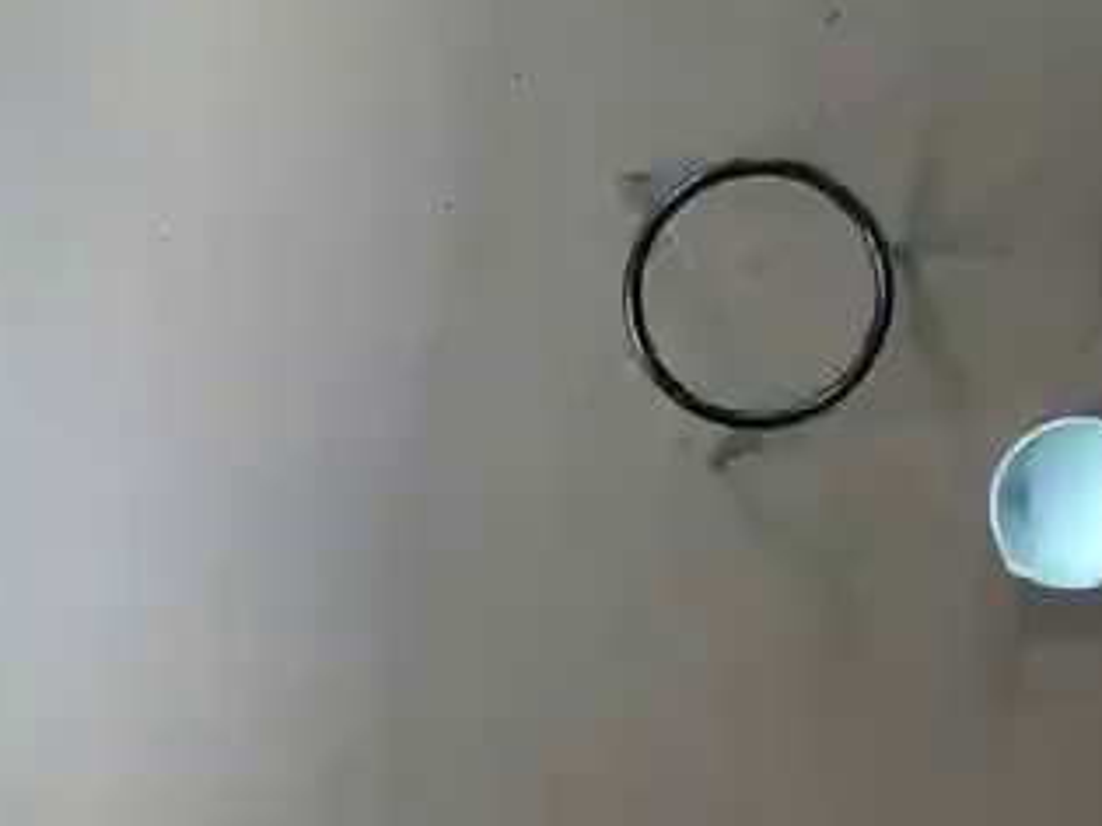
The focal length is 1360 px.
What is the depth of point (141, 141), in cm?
53.5
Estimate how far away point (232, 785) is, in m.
0.581
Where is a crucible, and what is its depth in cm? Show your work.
Pixel: (1079, 495)
Edge pixels: (1079, 418), (1079, 589)
Apparent size = 589 - 418 = 171 px
Real size ≈ 6.7 cm
Depth = focal length · real size / apparent size = 1360 · 6.7 / 171 = 53.3 cm
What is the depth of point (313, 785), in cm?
57.8
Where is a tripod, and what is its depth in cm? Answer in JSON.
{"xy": [760, 299], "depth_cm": 53.2}
